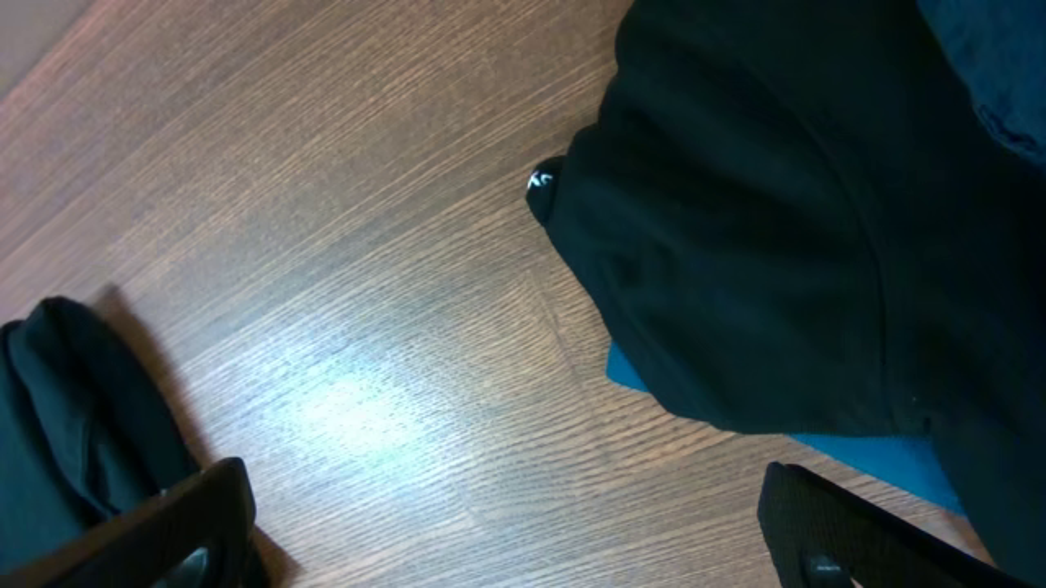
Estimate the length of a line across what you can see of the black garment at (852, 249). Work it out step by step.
Physical span: about 14.1 cm
Edge pixels: (766, 432), (943, 59)
Span in pixels = sqrt((943 - 766)^2 + (432 - 59)^2) = 413 px
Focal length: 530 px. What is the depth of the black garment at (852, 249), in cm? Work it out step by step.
Distance from the camera = focal length * physical span / span in pixels = 530 * 14.1 / 413 = 18.1 cm
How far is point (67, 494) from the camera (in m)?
0.326
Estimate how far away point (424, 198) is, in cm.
26.0
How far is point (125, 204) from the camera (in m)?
0.327
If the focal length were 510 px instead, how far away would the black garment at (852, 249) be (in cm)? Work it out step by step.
Distance from the camera = focal length * physical span / span in pixels = 510 * 14.1 / 413 = 17.4 cm
